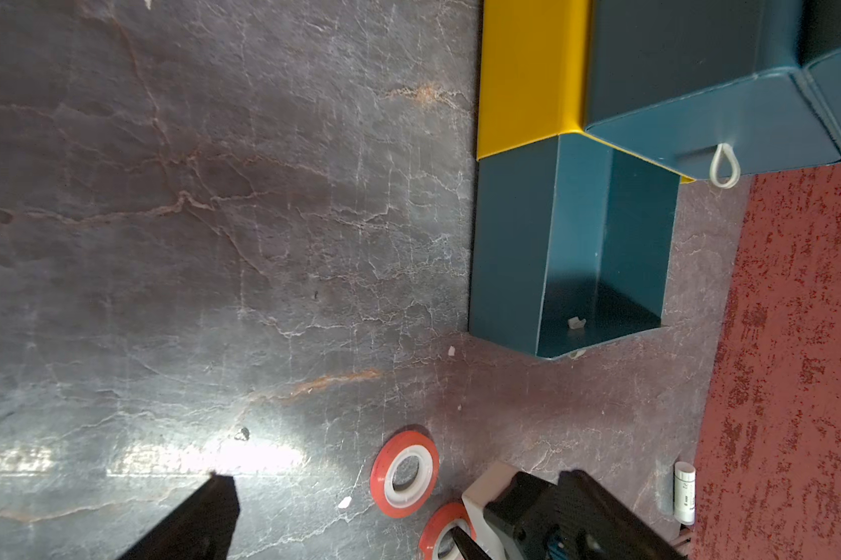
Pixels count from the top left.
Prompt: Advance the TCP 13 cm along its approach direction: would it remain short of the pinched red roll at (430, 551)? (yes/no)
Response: no

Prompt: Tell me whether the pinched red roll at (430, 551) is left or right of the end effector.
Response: right

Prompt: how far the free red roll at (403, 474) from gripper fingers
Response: 15 cm

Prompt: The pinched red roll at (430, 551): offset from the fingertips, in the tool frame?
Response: 2 cm to the right, then 18 cm down, then 8 cm forward

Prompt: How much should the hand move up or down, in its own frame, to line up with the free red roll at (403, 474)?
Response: 12 cm down

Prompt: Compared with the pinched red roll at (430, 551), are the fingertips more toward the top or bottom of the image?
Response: top

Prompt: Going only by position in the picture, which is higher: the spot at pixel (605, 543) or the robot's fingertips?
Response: the robot's fingertips

